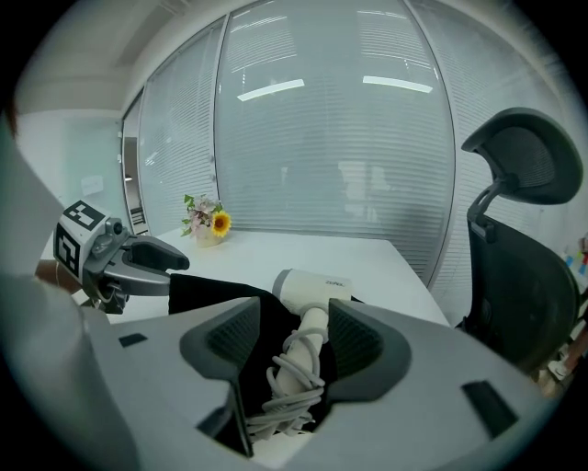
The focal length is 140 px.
depth of the surface at <294, 292>
I need it in m. Number only. 0.188
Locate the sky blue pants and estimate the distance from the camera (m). Not found
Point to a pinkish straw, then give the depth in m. Not in this picture
Give the pixel coordinates of the dryer. <312, 291>
